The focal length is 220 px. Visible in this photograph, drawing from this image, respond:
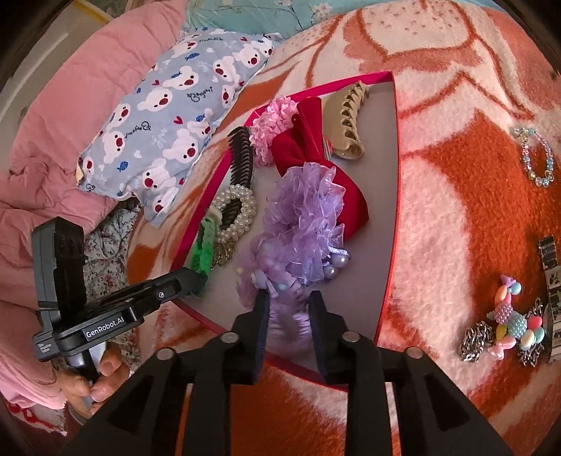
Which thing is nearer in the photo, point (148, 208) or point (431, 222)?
point (431, 222)

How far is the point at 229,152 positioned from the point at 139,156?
224mm

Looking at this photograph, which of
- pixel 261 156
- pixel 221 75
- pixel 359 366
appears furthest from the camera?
pixel 221 75

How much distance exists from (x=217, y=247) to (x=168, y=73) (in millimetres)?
421

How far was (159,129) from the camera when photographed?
1.064 feet

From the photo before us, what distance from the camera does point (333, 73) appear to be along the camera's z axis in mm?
254

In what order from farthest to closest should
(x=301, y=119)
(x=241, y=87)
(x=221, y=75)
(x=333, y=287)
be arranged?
(x=241, y=87) → (x=221, y=75) → (x=301, y=119) → (x=333, y=287)

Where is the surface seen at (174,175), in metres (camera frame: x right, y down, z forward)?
(-0.219, -0.130, 0.379)

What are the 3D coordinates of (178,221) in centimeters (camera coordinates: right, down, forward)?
(-17.4, -3.2, 32.4)

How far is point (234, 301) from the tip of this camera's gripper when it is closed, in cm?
6.8

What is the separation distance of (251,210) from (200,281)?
8.3 centimetres

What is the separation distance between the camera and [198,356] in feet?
0.239

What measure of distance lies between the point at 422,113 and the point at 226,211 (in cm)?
22.7

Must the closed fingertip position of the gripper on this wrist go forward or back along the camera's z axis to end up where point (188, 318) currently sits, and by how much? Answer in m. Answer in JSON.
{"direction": "forward", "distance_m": 0.064}

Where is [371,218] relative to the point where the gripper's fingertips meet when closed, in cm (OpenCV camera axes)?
(5.9, -5.2, 1.1)

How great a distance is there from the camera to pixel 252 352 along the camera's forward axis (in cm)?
7.5

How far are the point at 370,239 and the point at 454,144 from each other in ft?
0.381

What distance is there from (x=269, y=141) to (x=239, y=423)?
26.0cm

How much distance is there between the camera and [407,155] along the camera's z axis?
14.7 cm

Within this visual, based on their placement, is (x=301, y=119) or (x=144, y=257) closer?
(x=301, y=119)

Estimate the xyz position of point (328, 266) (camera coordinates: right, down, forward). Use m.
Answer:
(0.027, 0.016, 0.131)

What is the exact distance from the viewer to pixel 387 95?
17.0 cm

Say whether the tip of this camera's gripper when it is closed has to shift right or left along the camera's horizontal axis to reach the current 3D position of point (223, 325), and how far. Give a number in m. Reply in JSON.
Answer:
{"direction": "left", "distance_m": 0.054}

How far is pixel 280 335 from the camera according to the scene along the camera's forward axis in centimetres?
13.4

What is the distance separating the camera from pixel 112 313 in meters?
0.099

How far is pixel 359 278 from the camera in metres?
0.127

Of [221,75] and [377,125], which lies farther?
[221,75]
